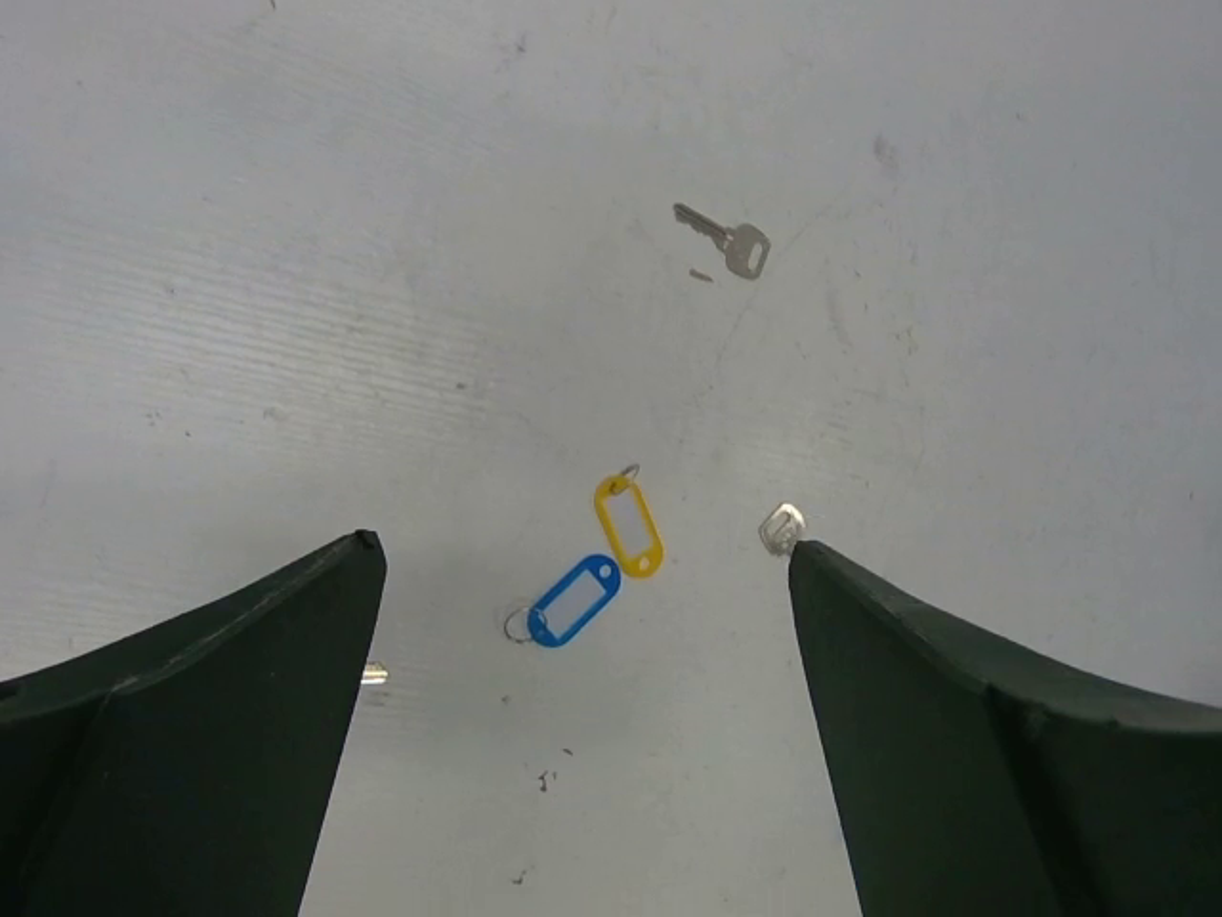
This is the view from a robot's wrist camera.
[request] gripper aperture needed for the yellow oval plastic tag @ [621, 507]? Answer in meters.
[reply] 0.022 meters
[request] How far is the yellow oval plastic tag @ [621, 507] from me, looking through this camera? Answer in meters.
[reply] 0.335 meters
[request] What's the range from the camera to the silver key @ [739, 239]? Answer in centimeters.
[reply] 35.4 centimeters
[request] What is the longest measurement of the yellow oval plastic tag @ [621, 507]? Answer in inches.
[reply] 1.9 inches
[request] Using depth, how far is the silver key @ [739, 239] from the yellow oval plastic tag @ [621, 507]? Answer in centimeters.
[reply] 13.8 centimeters
